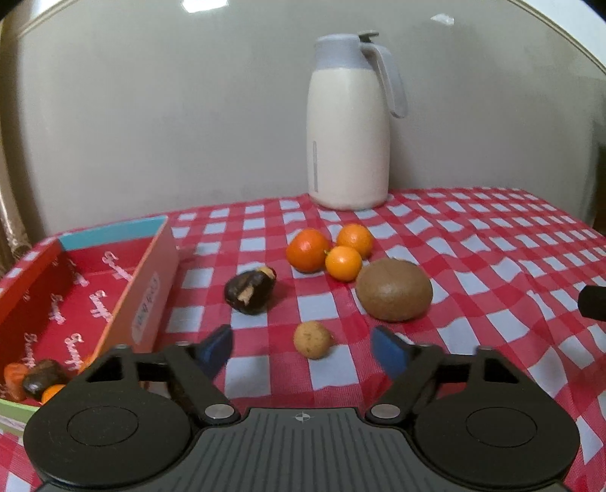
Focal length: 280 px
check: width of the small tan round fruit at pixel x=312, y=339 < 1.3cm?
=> No.
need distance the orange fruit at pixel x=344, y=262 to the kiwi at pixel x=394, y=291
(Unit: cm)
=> Around 6.5cm.
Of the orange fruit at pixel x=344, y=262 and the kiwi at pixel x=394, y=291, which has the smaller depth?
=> The kiwi.
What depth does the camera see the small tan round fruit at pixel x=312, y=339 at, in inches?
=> Around 6.8in.
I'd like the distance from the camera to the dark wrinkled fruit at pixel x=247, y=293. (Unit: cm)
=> Around 21.3cm.
